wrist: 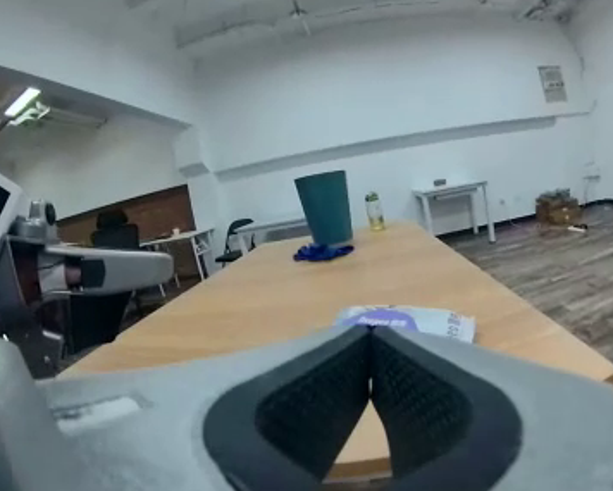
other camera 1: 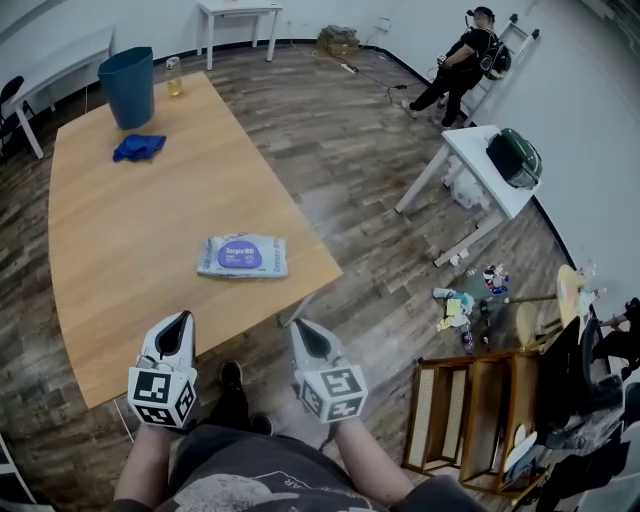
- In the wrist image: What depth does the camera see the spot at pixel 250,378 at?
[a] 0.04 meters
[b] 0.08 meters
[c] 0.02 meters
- [b] 0.08 meters
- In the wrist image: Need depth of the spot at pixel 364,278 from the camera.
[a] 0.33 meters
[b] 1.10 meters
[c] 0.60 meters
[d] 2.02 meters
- [c] 0.60 meters
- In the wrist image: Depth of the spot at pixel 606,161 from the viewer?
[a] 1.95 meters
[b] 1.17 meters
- [a] 1.95 meters
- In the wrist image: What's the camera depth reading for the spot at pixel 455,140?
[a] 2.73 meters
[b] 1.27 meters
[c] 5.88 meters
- [a] 2.73 meters
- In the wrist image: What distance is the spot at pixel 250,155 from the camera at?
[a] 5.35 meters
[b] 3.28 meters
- [b] 3.28 meters
